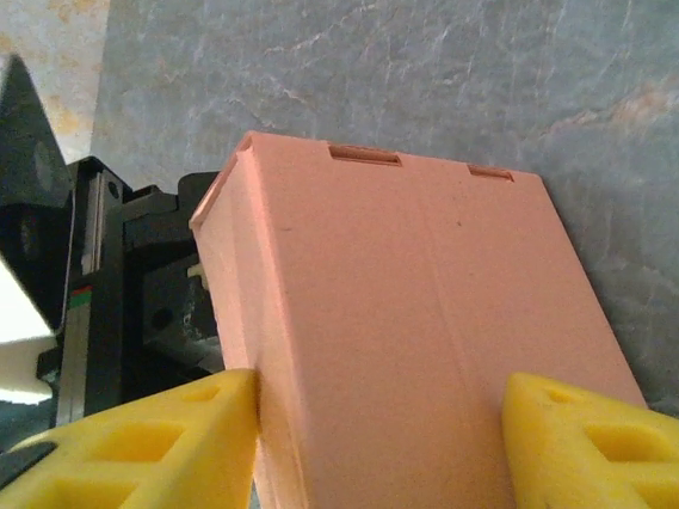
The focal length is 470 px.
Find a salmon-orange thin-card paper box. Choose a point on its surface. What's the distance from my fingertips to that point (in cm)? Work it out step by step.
Where the fingertips would meet: pixel (386, 394), depth ~ 9.3 cm
Salmon-orange thin-card paper box: pixel (386, 282), depth ~ 9.6 cm
Ahead = object depth - fingertip depth = 9.6 - 9.3 = 0.3 cm
Right of the fingertips ~ 0.0 cm
Down from the fingertips ~ -2.2 cm
Straight-line distance = sqrt(ahead**2 + right**2 + down**2) = sqrt(0.3**2 + 0.0**2 + (-2.2)**2) = 2.2 cm
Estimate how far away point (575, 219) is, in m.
0.15
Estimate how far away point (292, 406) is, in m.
0.08
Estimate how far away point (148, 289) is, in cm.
12.1
